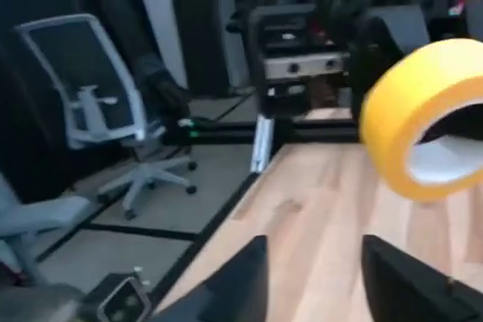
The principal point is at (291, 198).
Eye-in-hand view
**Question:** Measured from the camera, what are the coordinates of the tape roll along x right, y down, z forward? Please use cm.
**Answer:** (5.6, -3.5, 11.8)

